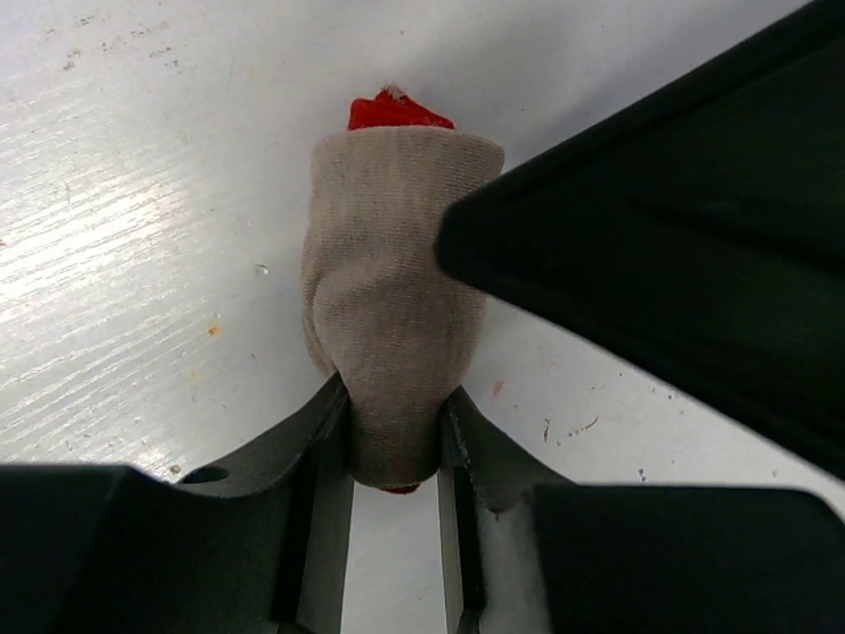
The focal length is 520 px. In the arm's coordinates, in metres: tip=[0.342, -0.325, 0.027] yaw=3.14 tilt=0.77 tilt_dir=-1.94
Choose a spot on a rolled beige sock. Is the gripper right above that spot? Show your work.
Rolled beige sock: at (384, 264)
Spot straight below the gripper: (400, 381)
Error right in the picture ≈ -0.012 m
Error up in the picture ≈ 0.035 m
Picture right, in the arm's axes = (cos(yaw), sin(yaw)) = (cos(3.14), sin(3.14)) = (-1.000, 0.002)
Picture up, in the arm's axes = (-sin(yaw), cos(yaw)) = (-0.002, -1.000)
Move = error right × picture right + error up × picture up = -0.012 × (-1.000, 0.002) + 0.035 × (-0.002, -1.000) = (0.012, -0.035) m
New position = tip + move = (0.342, -0.325) + (0.012, -0.035) = (0.354, -0.360) m
Length of the move = √(0.012² + (-0.035)²) = 0.037 m
Lined up (within 0.02 m)? 0.037 ≥ 0.02, so no
